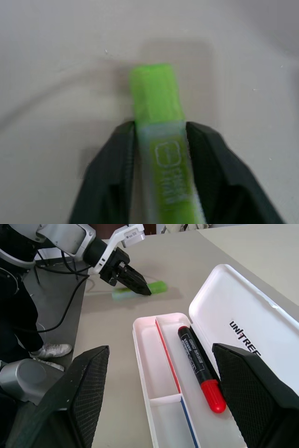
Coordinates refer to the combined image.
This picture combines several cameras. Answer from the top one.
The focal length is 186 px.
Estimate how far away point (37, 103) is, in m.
0.099
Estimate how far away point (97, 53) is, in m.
0.109
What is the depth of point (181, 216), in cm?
8.1
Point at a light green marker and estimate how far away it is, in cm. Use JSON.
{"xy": [159, 117], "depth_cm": 9.1}
